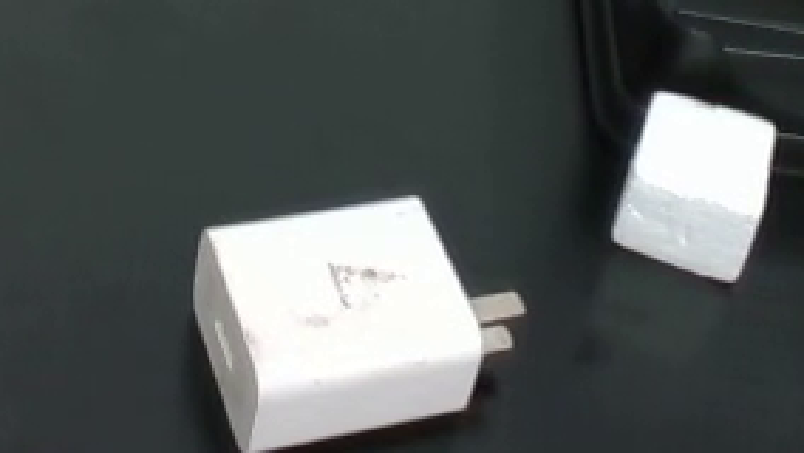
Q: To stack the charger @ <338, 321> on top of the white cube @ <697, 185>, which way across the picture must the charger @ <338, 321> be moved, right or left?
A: right
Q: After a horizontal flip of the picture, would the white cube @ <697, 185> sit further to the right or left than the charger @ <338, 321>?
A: left
